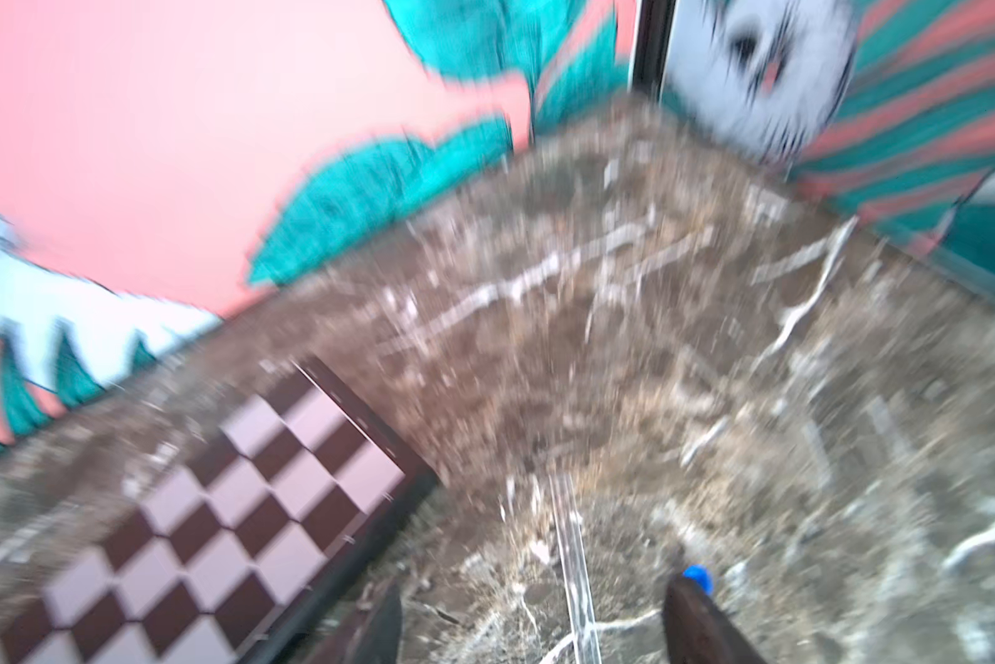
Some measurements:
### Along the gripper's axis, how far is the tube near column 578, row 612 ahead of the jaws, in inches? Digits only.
4.1

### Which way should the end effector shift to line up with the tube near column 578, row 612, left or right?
right

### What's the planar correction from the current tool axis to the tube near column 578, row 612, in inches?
right 1.3, then down 6.3

